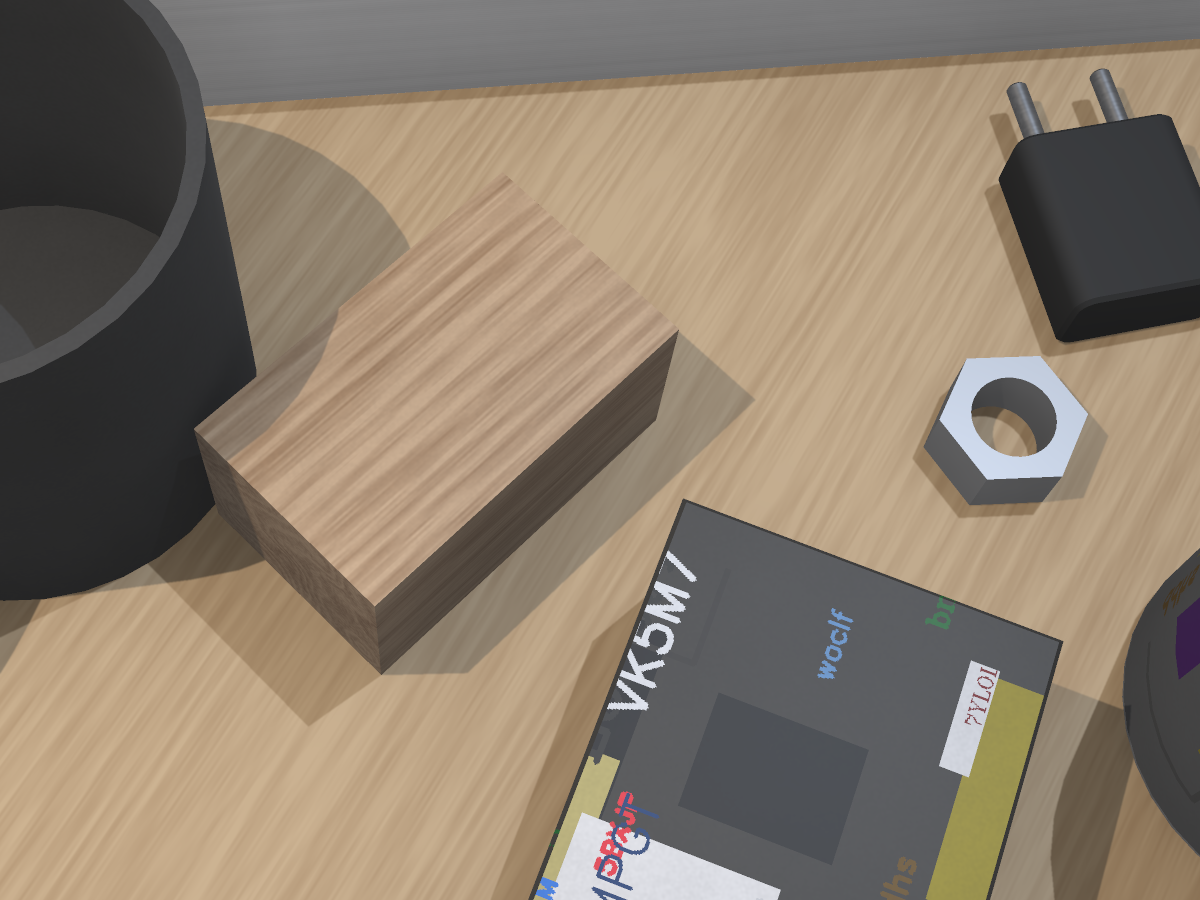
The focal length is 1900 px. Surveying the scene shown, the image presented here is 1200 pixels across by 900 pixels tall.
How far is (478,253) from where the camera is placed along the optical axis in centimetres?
34.4

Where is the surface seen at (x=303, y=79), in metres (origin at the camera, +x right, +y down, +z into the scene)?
(-0.061, -0.077, 0.394)

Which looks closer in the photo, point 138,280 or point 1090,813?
point 138,280

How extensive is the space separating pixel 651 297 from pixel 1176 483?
0.366ft

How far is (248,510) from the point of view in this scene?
0.339 metres

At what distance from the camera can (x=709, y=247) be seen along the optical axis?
39.4 centimetres

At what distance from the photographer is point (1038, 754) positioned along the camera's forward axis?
356mm

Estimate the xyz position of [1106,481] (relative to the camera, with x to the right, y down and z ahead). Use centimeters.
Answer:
(10.1, 0.6, 38.0)

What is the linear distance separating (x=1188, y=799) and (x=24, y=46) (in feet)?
0.799

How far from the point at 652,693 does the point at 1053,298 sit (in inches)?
5.30

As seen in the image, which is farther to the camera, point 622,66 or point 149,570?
point 622,66

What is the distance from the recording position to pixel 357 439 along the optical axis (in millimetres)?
328

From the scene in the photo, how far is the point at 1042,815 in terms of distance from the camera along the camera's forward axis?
352 mm

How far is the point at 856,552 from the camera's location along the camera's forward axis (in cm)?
37.0

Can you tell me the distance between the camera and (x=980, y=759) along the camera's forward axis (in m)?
0.306

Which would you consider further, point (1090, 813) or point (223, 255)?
point (1090, 813)

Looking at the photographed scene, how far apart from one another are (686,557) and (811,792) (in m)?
0.043
